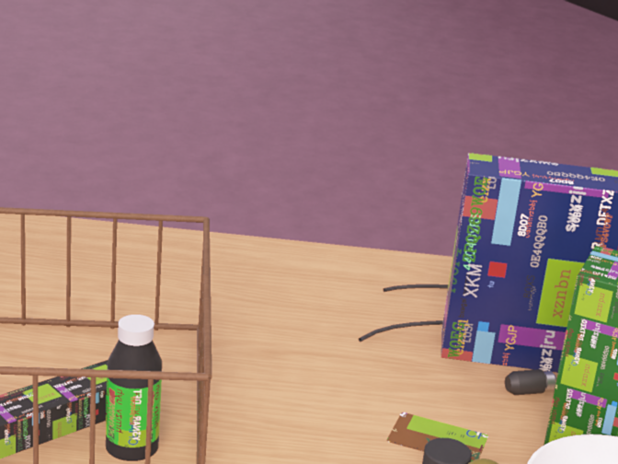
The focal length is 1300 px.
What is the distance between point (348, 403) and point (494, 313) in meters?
0.184

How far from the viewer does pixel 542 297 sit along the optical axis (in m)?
1.308

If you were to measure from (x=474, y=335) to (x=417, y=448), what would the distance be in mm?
180

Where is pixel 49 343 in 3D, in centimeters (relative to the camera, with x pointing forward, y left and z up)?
(130.8, 26.2, -11.2)

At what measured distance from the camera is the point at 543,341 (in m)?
1.329

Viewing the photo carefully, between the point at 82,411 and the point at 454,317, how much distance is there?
0.394m

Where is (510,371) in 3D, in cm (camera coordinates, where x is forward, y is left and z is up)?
(133.8, -20.8, -14.4)

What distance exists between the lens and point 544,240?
1282mm

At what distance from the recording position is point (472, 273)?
130.5 centimetres

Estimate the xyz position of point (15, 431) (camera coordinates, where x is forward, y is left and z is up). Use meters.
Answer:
(1.128, 0.255, -0.173)

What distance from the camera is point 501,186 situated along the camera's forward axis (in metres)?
1.262

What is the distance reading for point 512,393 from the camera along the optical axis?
4.234ft

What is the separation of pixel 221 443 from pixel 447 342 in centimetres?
28.6

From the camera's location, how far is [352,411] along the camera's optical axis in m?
1.246

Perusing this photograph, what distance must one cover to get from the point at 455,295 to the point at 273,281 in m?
0.244

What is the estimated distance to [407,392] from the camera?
1.284m

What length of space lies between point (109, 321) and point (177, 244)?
212 mm

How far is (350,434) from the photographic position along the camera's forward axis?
3.972ft
